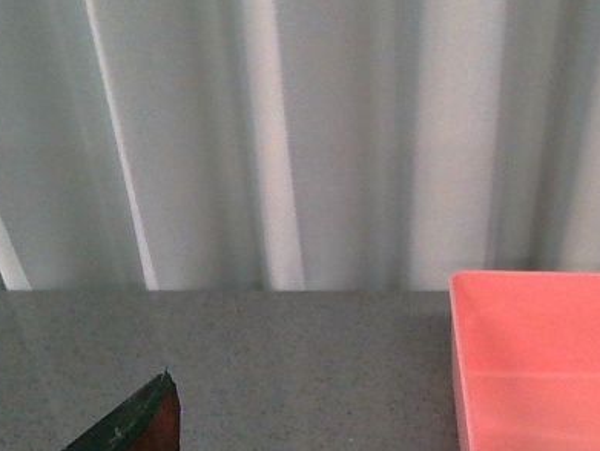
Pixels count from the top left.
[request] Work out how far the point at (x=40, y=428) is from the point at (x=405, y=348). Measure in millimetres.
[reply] 331 millimetres.
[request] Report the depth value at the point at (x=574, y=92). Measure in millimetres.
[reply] 578 millimetres.
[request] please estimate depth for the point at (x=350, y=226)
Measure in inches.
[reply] 26.5 inches.
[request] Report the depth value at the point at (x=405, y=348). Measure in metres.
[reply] 0.593 metres.
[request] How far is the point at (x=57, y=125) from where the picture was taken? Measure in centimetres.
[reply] 67.5 centimetres.
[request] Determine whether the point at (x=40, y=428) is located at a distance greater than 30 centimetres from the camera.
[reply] Yes.
